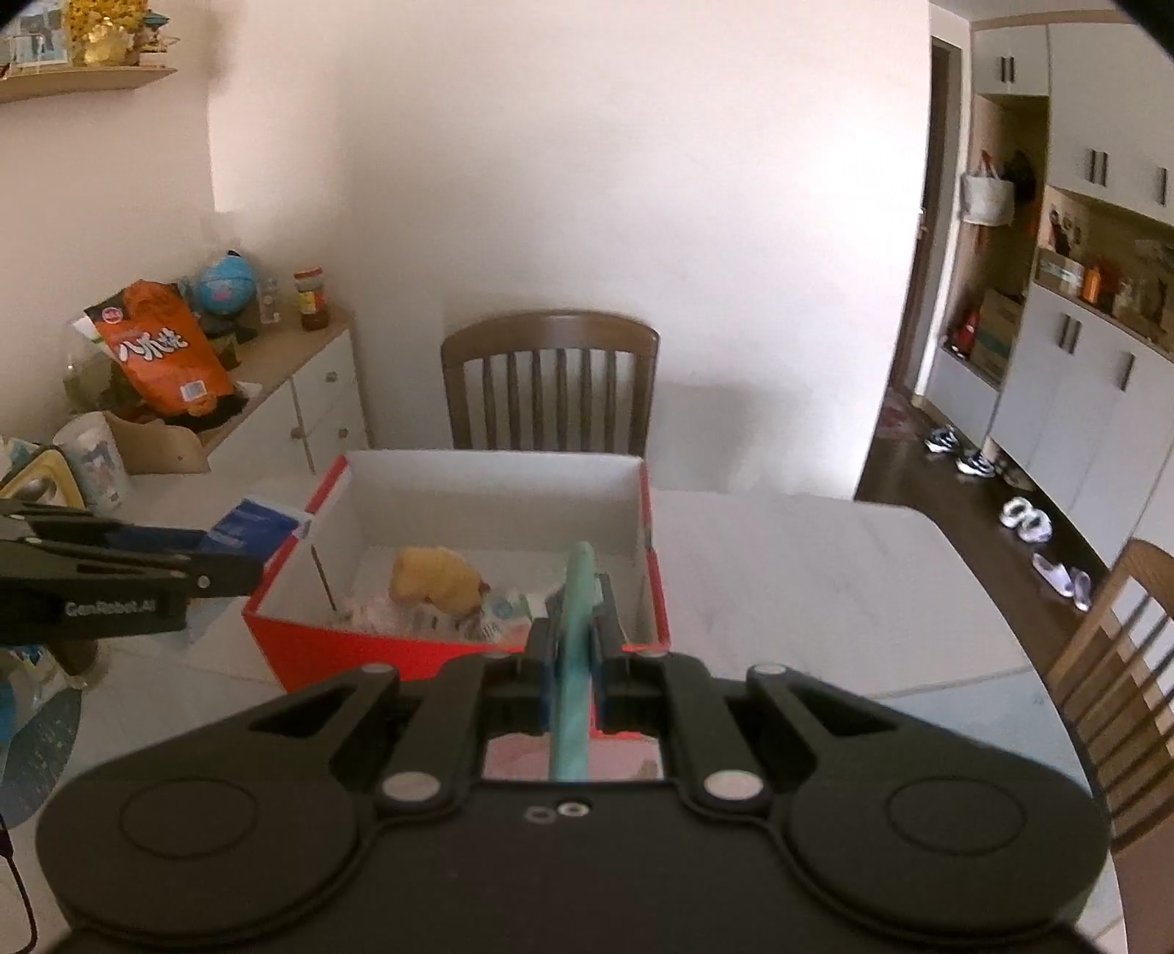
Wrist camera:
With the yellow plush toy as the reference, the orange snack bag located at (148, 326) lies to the left in the picture.
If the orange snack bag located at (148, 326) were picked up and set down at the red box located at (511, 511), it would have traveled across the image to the right.
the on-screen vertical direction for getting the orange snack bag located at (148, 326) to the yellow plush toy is down
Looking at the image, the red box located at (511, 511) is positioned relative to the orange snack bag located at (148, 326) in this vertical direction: down.
